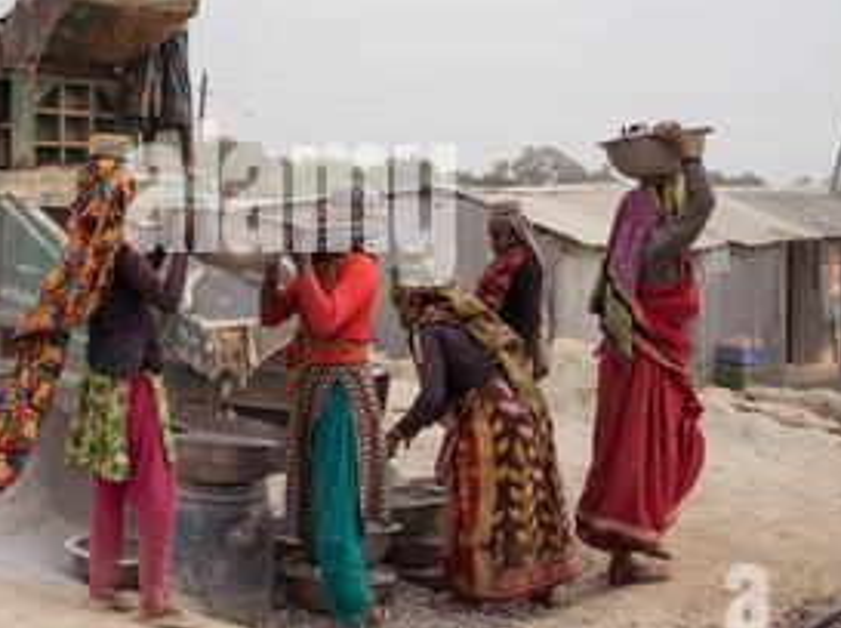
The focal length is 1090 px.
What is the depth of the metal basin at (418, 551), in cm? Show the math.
Opposite edges: (387, 554), (442, 554)
Actual size ~ 27.0 cm
Size in the image = 442 - 387 = 55 px
Distance = focal length * actual size / size in the image = 1090 * 27.0 / 55 = 535.1 cm
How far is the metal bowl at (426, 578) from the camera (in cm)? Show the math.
Opposite edges: (397, 576), (442, 574)
Actual size ~ 21.9 cm
Size in the image = sqrt((442 - 397)**2 + (576 - 574)**2) = 45 px
Distance = focal length * actual size / size in the image = 1090 * 21.9 / 45 = 530.5 cm
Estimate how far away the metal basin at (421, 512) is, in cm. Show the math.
Opposite edges: (390, 504), (445, 504)
Actual size ~ 28.2 cm
Size in the image = 445 - 390 = 55 px
Distance = focal length * actual size / size in the image = 1090 * 28.2 / 55 = 558.9 cm
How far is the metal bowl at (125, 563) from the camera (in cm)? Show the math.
Opposite edges: (65, 561), (138, 561)
Actual size ~ 31.9 cm
Size in the image = 138 - 65 = 73 px
Distance = focal length * actual size / size in the image = 1090 * 31.9 / 73 = 476.3 cm
